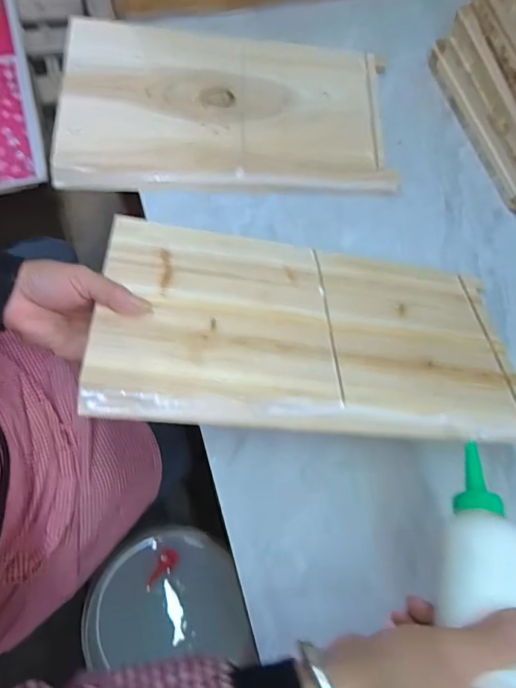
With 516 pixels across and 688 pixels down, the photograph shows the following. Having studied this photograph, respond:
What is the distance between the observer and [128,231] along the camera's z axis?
451 mm

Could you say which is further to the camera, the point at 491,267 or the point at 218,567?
the point at 218,567

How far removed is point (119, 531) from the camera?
0.54 m

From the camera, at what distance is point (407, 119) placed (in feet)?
2.10

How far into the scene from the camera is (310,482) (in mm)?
447

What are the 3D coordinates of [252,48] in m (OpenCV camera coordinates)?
(-0.015, -0.334, 0.563)

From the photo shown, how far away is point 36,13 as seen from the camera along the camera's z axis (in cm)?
131.3

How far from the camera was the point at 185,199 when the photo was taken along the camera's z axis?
1.689 feet

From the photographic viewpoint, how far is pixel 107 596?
73.6 centimetres

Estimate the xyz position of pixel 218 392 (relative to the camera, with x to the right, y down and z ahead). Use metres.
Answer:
(-0.034, 0.038, 0.364)

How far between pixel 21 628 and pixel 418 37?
0.82 metres

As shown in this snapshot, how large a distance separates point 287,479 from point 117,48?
513mm

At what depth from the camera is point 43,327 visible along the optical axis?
0.38 meters

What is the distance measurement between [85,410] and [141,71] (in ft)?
1.37

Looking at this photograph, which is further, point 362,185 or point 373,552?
point 362,185

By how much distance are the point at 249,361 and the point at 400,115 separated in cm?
42.3

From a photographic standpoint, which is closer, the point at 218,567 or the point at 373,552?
the point at 373,552

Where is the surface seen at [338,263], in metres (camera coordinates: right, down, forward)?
(0.070, -0.076, 0.493)

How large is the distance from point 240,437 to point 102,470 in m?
0.19

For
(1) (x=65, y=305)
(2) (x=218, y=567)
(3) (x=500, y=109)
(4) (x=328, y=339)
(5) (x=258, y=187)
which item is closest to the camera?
(1) (x=65, y=305)

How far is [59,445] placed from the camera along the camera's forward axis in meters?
0.49

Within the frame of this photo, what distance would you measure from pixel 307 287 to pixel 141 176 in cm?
21.5

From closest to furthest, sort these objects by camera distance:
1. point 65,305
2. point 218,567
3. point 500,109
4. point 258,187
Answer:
point 65,305 → point 258,187 → point 500,109 → point 218,567
